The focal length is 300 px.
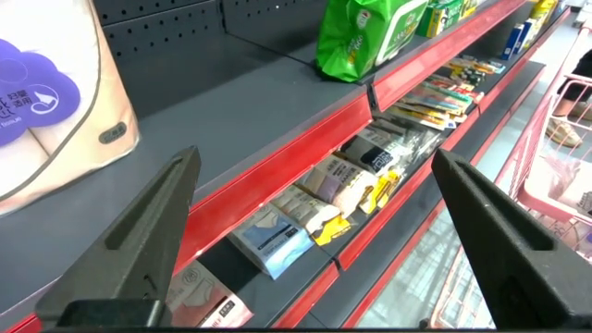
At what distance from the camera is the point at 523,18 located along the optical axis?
4.525ft

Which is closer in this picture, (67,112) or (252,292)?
(67,112)

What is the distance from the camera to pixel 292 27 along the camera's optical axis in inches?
22.12

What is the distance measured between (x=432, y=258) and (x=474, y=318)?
25.1 centimetres

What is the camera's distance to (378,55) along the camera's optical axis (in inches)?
15.01

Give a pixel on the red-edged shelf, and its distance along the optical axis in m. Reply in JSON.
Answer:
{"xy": [277, 158], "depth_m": 0.307}

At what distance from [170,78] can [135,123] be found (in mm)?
143

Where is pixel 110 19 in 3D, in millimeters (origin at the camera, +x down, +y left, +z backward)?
(-213, 257, -421)

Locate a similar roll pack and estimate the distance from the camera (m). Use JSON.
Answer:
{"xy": [46, 102], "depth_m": 0.228}

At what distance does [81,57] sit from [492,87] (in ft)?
4.53

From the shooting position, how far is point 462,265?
120.5 centimetres

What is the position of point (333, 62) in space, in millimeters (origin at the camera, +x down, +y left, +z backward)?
(-138, -50, -383)

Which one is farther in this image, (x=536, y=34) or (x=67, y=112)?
(x=536, y=34)

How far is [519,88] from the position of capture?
6.025 feet

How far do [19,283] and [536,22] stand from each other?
74.00 inches

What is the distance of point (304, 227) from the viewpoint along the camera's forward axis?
0.70 m

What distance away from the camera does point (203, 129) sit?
1.071 ft

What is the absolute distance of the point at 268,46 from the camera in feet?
1.63

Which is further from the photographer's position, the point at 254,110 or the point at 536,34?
the point at 536,34
